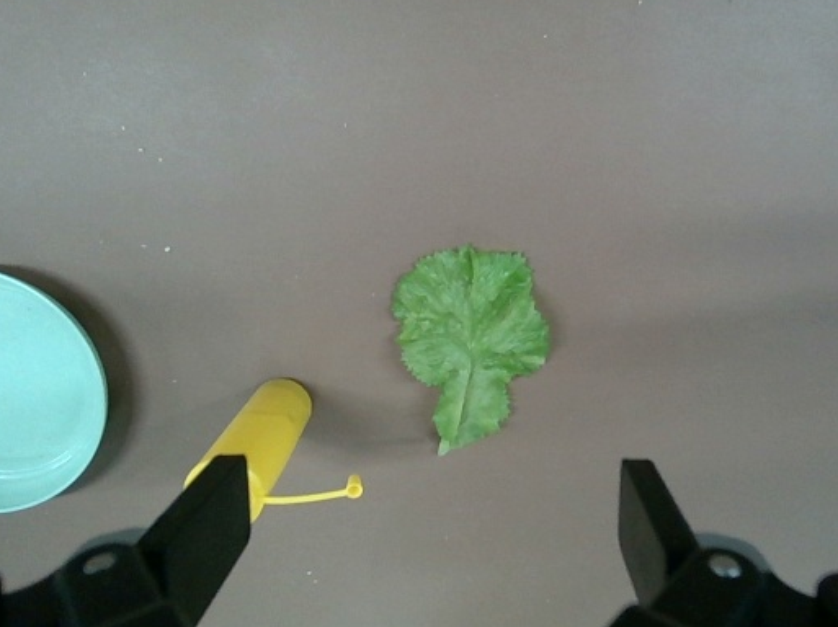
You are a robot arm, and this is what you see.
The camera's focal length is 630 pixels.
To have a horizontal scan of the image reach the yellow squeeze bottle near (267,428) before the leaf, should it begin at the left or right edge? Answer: Left
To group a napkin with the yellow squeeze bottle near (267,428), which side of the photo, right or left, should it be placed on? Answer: Left
